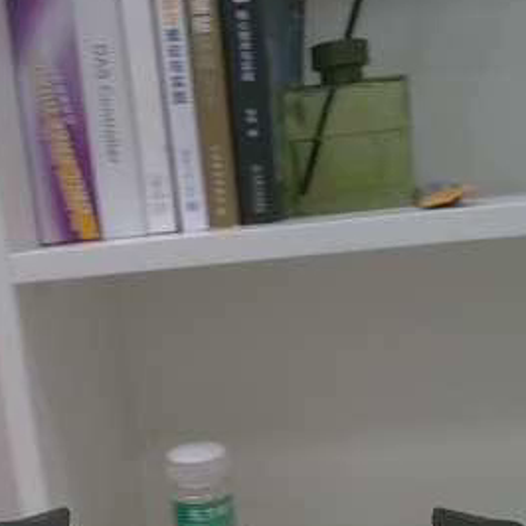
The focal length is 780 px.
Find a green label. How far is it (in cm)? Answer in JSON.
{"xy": [198, 521], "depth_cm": 50.6}
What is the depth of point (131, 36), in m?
0.486
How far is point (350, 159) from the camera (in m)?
0.547
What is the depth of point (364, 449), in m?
0.715
